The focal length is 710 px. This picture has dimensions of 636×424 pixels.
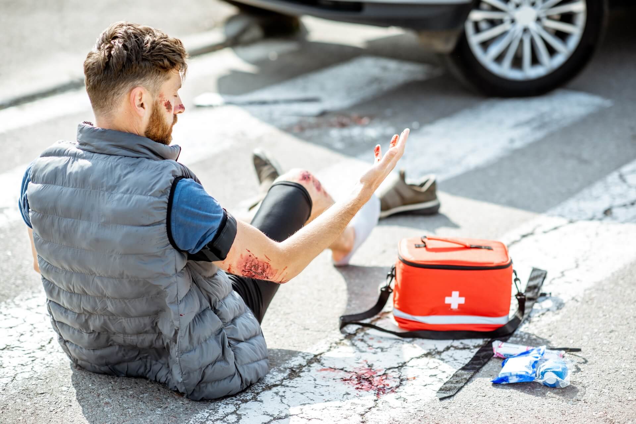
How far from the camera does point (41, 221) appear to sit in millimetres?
2438

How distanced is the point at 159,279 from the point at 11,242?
1.97m

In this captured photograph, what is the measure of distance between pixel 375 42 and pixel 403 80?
1.15m

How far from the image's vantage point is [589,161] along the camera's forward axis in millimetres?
4902

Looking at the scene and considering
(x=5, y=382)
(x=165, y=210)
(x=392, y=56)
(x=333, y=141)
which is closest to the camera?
(x=165, y=210)

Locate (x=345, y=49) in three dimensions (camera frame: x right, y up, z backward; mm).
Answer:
(275, 1634, -7180)

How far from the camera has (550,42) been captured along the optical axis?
5988mm

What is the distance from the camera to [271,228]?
295 cm

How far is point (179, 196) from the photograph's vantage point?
7.43 ft

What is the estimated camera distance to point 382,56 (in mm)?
7043

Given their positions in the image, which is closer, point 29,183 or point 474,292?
point 29,183

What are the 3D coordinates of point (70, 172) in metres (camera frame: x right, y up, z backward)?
(-0.82, 0.13, -2.36)

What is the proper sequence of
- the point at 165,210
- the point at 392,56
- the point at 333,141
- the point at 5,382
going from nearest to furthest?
the point at 165,210, the point at 5,382, the point at 333,141, the point at 392,56

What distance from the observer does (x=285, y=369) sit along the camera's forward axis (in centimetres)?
296

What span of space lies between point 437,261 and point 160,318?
127 centimetres

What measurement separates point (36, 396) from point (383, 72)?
15.5 feet

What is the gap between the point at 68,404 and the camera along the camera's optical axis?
266 centimetres

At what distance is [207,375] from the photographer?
2.57 metres

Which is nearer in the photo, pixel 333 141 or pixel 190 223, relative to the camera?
pixel 190 223

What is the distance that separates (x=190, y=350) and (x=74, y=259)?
1.66ft

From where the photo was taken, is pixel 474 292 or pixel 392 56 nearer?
pixel 474 292

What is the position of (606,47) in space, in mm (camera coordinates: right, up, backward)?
(2858, 1633, -7062)

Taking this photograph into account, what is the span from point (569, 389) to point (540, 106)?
139 inches
